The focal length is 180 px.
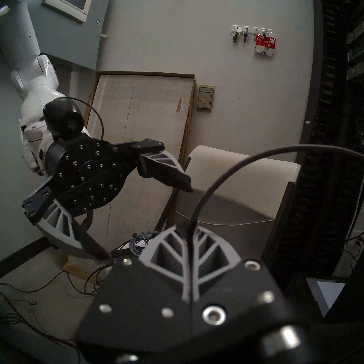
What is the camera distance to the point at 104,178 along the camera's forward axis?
0.19 m

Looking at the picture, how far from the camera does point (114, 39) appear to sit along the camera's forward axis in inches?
39.34

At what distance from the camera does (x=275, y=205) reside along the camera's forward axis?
0.58m

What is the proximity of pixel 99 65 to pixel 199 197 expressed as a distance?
1073mm

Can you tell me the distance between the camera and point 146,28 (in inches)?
37.00

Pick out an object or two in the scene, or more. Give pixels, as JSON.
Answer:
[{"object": "cable", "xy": [287, 148]}]

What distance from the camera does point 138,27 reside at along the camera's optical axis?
37.33 inches

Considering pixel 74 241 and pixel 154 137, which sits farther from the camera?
pixel 154 137

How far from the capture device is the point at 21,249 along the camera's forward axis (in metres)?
0.97

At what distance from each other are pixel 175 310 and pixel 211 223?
42.96 inches

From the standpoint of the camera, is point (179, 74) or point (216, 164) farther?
point (179, 74)

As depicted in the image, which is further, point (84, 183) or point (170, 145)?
point (170, 145)

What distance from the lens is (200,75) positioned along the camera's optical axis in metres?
0.94

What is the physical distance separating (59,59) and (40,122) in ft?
2.94

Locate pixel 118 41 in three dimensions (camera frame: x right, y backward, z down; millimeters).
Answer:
(-402, -996, -882)

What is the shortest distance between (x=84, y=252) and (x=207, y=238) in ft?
0.26

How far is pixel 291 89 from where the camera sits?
826 millimetres

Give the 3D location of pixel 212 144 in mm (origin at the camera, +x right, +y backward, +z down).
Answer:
(173, -998, -214)
